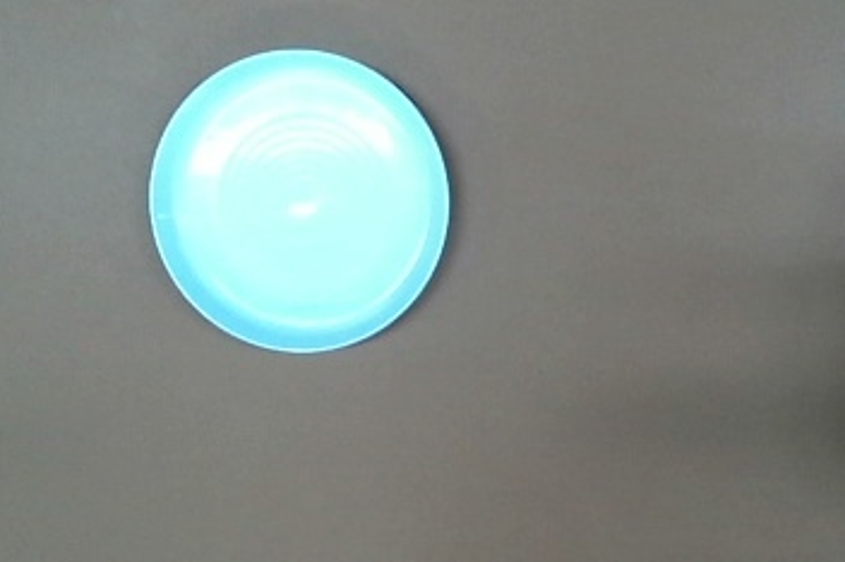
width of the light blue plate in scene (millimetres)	187
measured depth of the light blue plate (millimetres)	586
